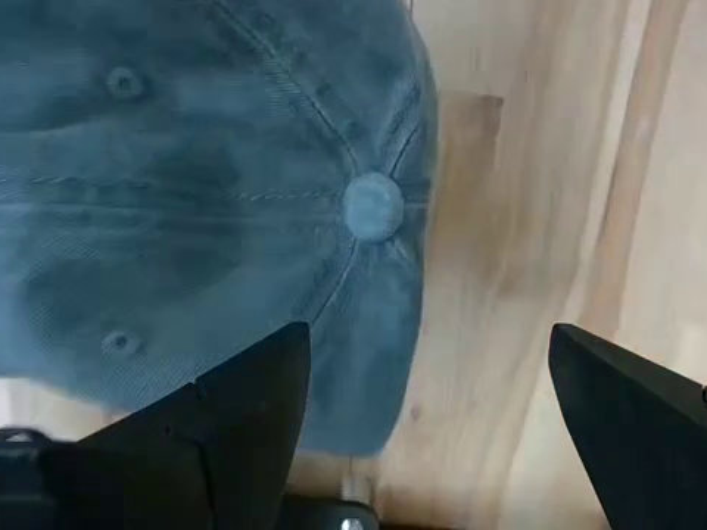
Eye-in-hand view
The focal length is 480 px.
**Question:** How much larger is the depth of the point at (x=525, y=278) than that of the point at (x=95, y=31)? Measure in cm. A rough figure will do.
**Answer:** Depth difference is 6cm.

**Question:** I'd like to know the distance between the point at (x=218, y=211) and the point at (x=525, y=278). Measure in cm. A rough figure will do.
**Answer:** roughly 11cm

**Question:** Give me the range from the camera to the hat at (x=164, y=208). Measure in cm. A rough figure will do.
**Answer:** Roughly 12cm from the viewpoint.

**Question:** Which sits further from the lens, the point at (x=542, y=508) or the point at (x=295, y=84)?
**Answer:** It would be the point at (x=542, y=508).

**Question:** What's the distance to the point at (x=173, y=239) from the camera position? Measure in cm. A rough figure will do.
**Answer:** Around 12cm.

